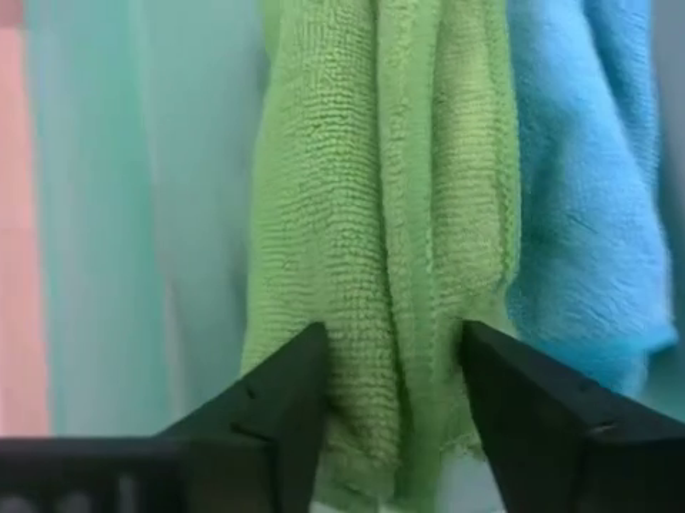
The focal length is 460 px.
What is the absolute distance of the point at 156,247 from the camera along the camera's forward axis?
164 millimetres

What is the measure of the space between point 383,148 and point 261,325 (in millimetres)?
49

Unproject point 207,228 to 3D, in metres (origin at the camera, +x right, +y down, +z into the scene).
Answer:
(-0.048, -0.010, 0.166)

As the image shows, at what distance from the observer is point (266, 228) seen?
0.11 metres

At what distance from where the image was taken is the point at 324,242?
0.10m

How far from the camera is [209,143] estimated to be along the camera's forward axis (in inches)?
6.71

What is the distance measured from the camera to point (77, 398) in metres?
0.15

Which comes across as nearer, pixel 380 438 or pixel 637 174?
pixel 380 438

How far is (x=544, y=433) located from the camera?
6.7 cm

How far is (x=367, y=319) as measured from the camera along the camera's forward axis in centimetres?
9.5

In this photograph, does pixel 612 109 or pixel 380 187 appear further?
pixel 612 109

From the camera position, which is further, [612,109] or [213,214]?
[213,214]

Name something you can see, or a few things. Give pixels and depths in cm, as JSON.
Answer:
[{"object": "lime green towel", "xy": [377, 185], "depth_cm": 10.1}, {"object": "sky blue towel", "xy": [592, 185], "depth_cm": 11.7}]

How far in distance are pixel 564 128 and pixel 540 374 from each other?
0.243 ft

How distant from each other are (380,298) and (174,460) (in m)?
0.07

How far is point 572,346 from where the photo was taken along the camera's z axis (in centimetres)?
11.3

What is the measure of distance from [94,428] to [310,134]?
0.405 feet

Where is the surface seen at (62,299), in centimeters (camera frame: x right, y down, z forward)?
(-9.5, 1.5, 15.8)
